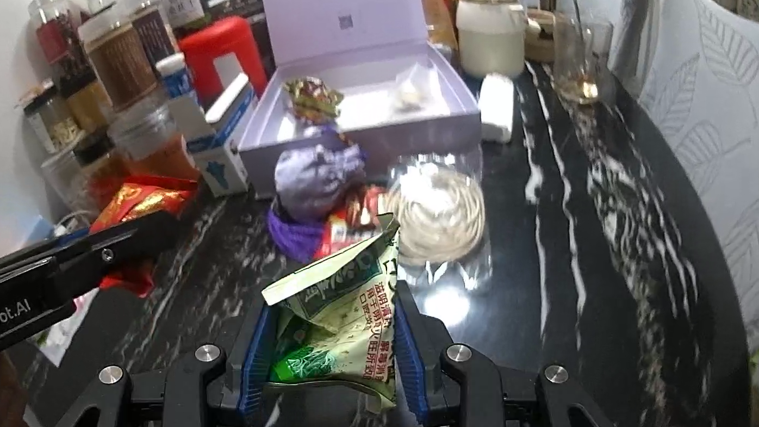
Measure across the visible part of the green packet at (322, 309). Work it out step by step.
Real size ≈ 3.6 cm
Opposite edges: (281, 309), (394, 311)
Size in the image = √((394 - 281)² + (311 - 309)²) = 113 px
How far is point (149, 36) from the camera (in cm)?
29.6
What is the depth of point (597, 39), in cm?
26.8
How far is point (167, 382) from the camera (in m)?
0.061
